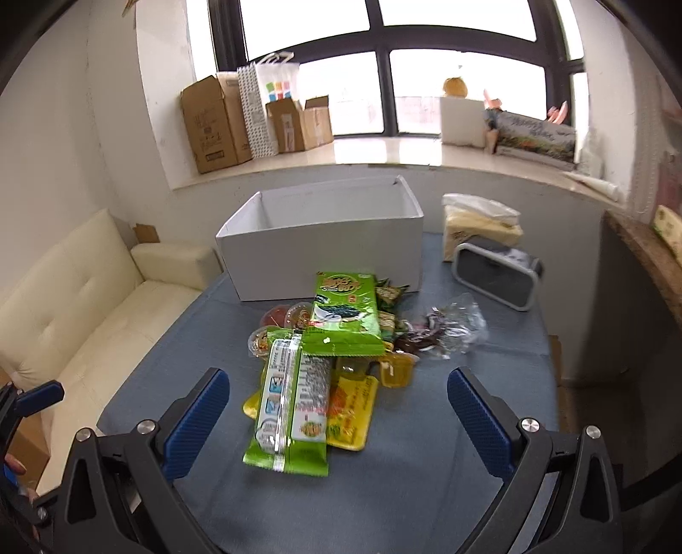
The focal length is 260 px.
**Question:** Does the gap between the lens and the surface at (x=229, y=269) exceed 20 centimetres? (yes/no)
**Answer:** yes

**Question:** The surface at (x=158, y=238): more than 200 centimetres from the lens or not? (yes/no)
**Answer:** no

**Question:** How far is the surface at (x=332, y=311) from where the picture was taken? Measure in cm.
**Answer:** around 28.1 centimetres

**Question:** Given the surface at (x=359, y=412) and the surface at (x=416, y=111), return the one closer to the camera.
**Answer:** the surface at (x=359, y=412)

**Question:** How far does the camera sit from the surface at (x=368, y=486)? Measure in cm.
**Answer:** around 18.7 centimetres

